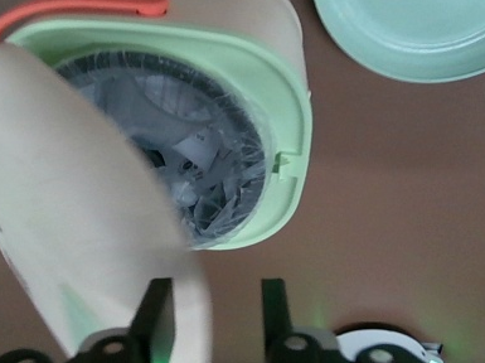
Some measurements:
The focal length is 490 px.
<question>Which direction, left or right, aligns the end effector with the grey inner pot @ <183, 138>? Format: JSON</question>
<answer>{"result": "left"}</answer>
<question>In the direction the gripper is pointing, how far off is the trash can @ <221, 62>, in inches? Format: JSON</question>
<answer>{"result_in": 4.1}</answer>
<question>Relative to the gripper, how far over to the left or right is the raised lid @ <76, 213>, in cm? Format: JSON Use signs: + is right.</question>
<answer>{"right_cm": -5.4}</answer>
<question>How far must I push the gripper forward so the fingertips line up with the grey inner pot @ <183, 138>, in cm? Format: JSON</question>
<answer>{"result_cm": 13.3}</answer>
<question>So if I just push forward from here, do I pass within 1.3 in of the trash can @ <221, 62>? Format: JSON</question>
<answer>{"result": false}</answer>
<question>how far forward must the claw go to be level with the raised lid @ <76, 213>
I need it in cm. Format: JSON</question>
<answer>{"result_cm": 2.3}</answer>
